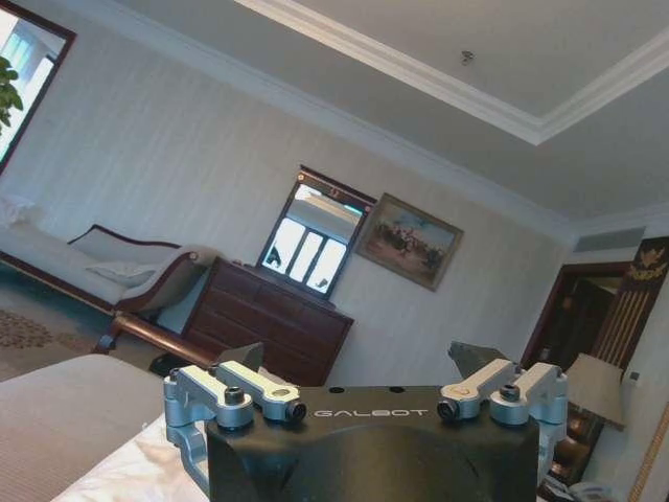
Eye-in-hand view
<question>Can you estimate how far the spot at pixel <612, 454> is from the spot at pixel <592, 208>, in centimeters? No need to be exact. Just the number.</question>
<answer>187</answer>
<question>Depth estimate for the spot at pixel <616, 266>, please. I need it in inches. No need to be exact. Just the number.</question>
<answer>118</answer>
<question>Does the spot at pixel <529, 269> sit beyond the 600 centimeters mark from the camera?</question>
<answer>Nope.</answer>
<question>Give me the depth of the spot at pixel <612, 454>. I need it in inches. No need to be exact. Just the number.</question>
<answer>91</answer>
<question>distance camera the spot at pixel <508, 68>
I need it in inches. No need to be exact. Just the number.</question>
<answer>93</answer>
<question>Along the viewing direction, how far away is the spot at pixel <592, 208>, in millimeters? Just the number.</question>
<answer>3292</answer>
